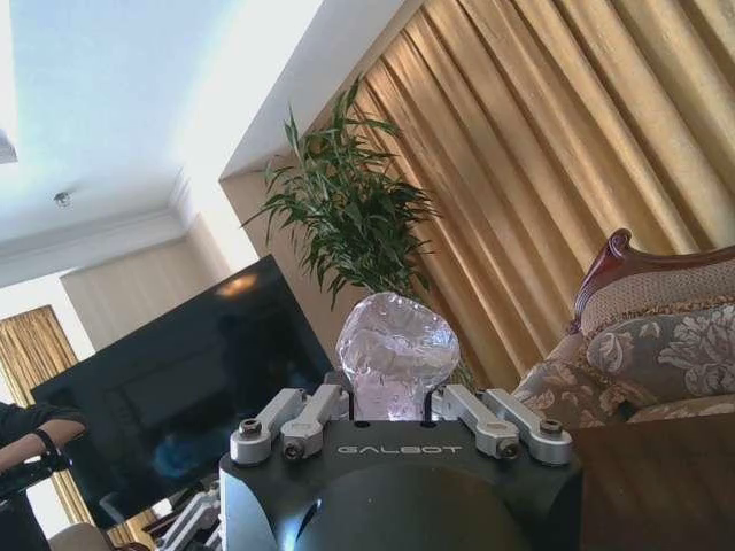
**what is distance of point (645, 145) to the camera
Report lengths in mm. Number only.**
1881

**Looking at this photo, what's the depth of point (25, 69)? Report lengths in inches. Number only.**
64.2

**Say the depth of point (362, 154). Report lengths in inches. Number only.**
95.0

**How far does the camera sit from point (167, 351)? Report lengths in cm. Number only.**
248.6

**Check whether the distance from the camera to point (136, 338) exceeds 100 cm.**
Yes.

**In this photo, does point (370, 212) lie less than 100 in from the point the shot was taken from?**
Yes.

